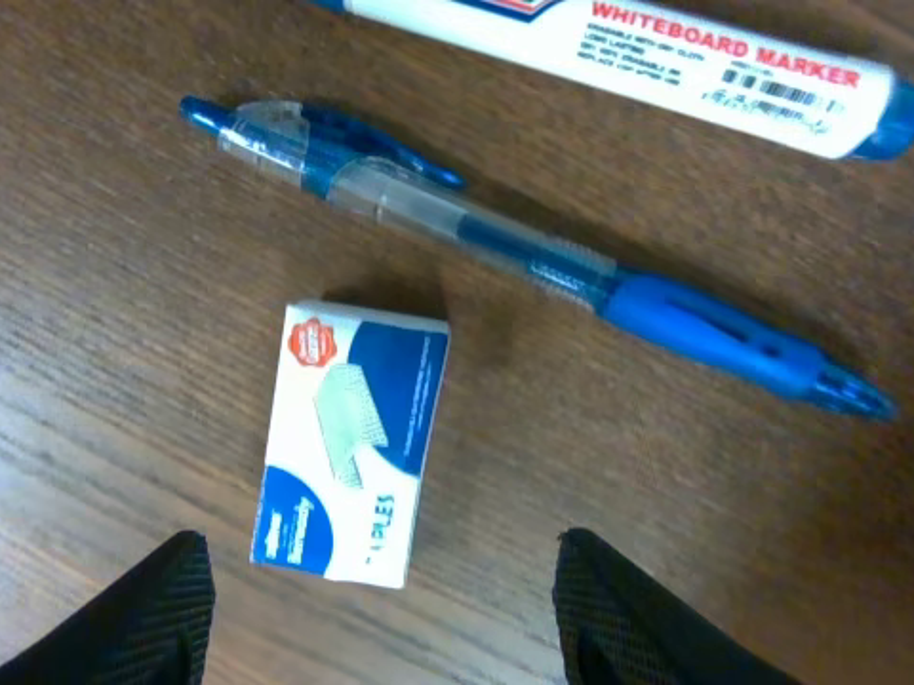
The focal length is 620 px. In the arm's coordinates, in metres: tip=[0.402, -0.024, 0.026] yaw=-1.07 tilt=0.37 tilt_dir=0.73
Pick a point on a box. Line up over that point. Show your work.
Box: at (362, 354)
Spot straight below the gripper: (397, 509)
Error right in the image ≈ -0.007 m
Error up in the image ≈ 0.030 m
Image right, in the arm's axes = (cos(yaw), sin(yaw)) = (cos(-1.07), sin(-1.07)) = (0.480, -0.877)
Image up, in the arm's axes = (-sin(yaw), cos(yaw)) = (0.877, 0.480)
Move = error right × image right + error up × image up = -0.007 × (0.480, -0.877) + 0.030 × (0.877, 0.480) = (0.023, 0.021) m
Target = tip + move = (0.402, -0.024) + (0.023, 0.021) = (0.425, -0.003) m
Distance to move = √(0.023² + 0.021²) = 0.031 m
Lined up before moving (within 0.02 m)? 0.031 ≥ 0.02, so no
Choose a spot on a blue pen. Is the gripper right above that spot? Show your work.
Blue pen: at (299, 141)
Spot straight below the gripper: (397, 509)
Error right in the image ≈ -0.019 m
Error up in the image ≈ 0.069 m
Image right, in the arm's axes = (cos(yaw), sin(yaw)) = (cos(-1.07), sin(-1.07)) = (0.480, -0.877)
Image up, in the arm's axes = (-sin(yaw), cos(yaw)) = (0.877, 0.480)
Move = error right × image right + error up × image up = -0.019 × (0.480, -0.877) + 0.069 × (0.877, 0.480) = (0.051, 0.050) m
Target = tip + move = (0.402, -0.024) + (0.051, 0.050) = (0.453, 0.026) m
Distance to move = √(0.051² + 0.050²) = 0.071 m
Lined up (within 0.02 m)? 0.071 ≥ 0.02, so no
